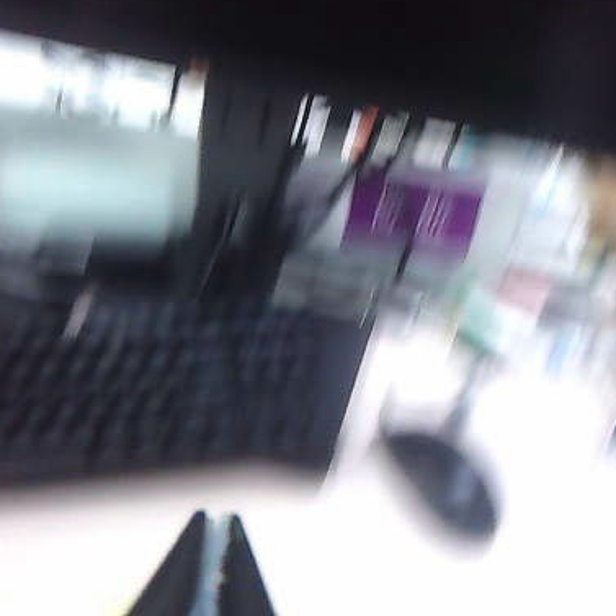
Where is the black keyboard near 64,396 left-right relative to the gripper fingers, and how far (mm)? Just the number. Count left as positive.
148
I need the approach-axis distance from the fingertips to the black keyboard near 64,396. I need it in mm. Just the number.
324
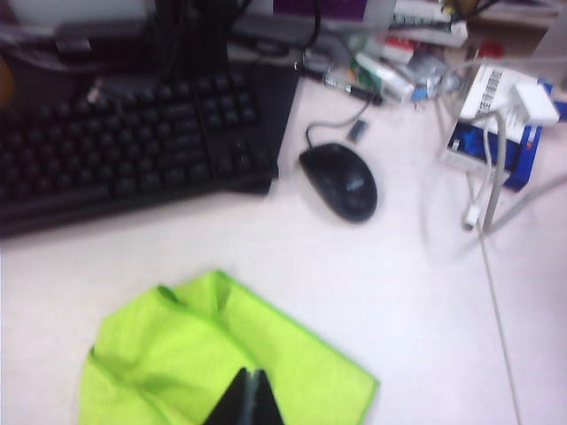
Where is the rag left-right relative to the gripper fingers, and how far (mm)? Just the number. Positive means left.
56
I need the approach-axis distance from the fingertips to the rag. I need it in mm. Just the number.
167
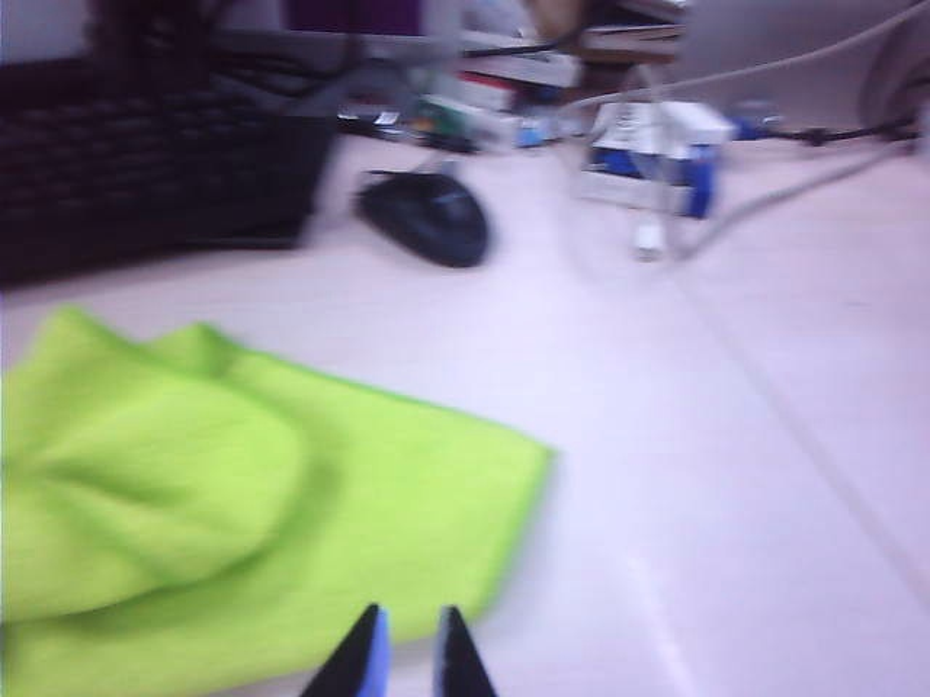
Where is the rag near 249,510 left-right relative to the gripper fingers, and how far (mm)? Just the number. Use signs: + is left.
70
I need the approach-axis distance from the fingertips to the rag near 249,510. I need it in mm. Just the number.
108
